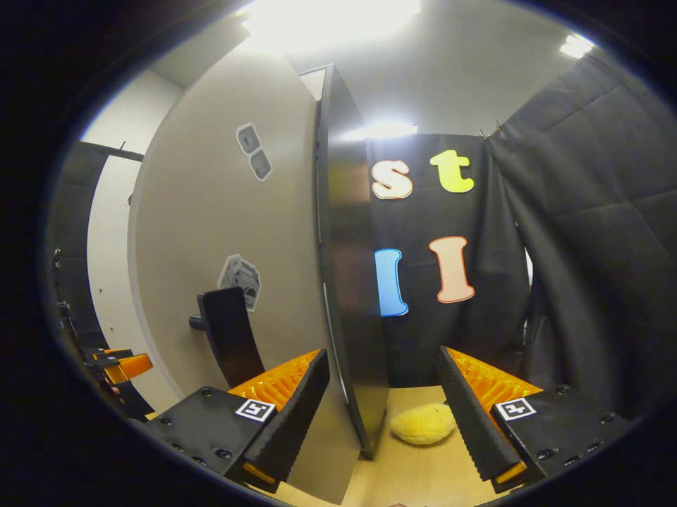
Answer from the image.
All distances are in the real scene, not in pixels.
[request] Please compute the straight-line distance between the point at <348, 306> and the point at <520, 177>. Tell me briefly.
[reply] I'd say 35.6 inches.
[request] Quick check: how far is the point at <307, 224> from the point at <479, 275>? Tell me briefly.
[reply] It's about 31.6 inches.
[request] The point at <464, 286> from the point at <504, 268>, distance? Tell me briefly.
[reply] ~7.7 inches
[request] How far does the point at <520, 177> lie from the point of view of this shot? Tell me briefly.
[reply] 25.3 inches, roughly.
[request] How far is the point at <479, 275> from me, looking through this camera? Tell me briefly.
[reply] I'd estimate 30.7 inches.
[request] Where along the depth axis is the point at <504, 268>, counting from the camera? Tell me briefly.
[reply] I'd say 28.6 inches.
